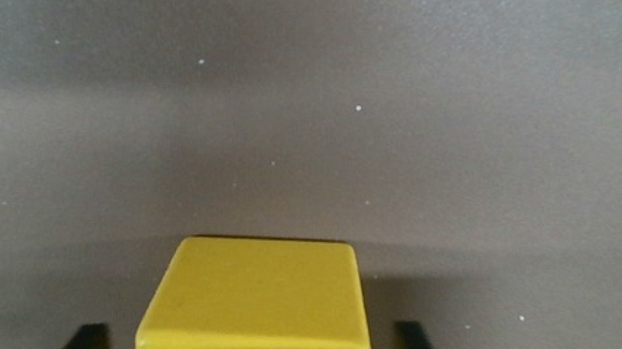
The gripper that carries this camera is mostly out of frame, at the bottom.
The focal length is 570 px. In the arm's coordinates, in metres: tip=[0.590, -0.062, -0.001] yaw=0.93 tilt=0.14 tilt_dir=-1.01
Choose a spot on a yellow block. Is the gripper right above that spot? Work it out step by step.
Yellow block: pixel (253, 348)
Going straight down, the gripper lands at: (252, 343)
Gap right in the image ~ 0.005 m
Gap up in the image ~ 0.025 m
Image right, in the arm's axes = (cos(yaw), sin(yaw)) = (cos(0.93), sin(0.93)) = (0.598, 0.802)
Image up, in the arm's axes = (-sin(yaw), cos(yaw)) = (-0.802, 0.598)
Move = gap right * image right + gap up * image up = 0.005 * (0.598, 0.802) + 0.025 * (-0.802, 0.598) = (-0.017, 0.019) m
Goal = tip + move = (0.590, -0.062) + (-0.017, 0.019) = (0.573, -0.043) m
Length of the move = sqrt((-0.017)**2 + 0.019**2) = 0.025 m
Lined up (within 0.02 m)? 0.025 >= 0.02, so no
